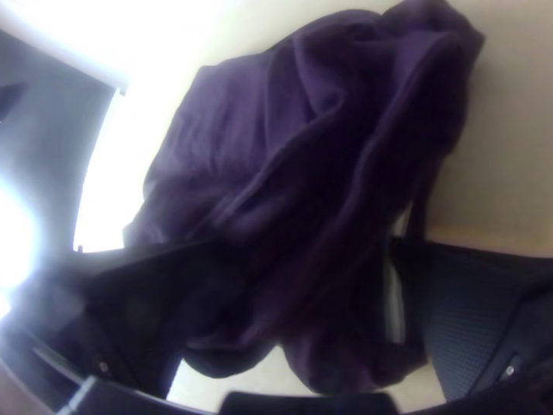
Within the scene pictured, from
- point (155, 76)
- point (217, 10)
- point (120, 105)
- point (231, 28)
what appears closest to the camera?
point (231, 28)

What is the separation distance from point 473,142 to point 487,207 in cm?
3.4

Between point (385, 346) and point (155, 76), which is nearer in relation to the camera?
point (385, 346)

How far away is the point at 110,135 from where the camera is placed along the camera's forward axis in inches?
25.32

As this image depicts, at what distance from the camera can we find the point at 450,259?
0.06 meters

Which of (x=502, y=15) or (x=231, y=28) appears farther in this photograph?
(x=231, y=28)

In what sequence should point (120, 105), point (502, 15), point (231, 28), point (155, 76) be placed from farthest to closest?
1. point (120, 105)
2. point (155, 76)
3. point (231, 28)
4. point (502, 15)

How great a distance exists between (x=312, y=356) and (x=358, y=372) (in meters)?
0.02

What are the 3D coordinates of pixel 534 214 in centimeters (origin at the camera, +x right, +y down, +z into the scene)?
(11.5, 0.8, 7.6)

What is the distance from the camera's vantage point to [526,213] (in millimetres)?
79

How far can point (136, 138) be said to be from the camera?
0.42m

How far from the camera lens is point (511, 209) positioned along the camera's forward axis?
0.278ft

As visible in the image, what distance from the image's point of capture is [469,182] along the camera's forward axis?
10.1cm

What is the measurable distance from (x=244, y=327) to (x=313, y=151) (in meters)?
0.08

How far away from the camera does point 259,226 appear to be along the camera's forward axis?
0.10m

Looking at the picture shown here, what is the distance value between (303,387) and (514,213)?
0.498 ft

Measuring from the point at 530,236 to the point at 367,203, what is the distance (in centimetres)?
8.2

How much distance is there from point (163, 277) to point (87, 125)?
5.951 ft

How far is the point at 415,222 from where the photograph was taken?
10.4cm

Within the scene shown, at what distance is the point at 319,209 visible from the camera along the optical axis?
0.10 metres

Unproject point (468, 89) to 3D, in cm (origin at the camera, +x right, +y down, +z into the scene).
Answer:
(10.2, -6.1, 10.3)

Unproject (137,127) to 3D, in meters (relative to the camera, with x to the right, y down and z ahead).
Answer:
(-0.274, -0.144, 0.442)
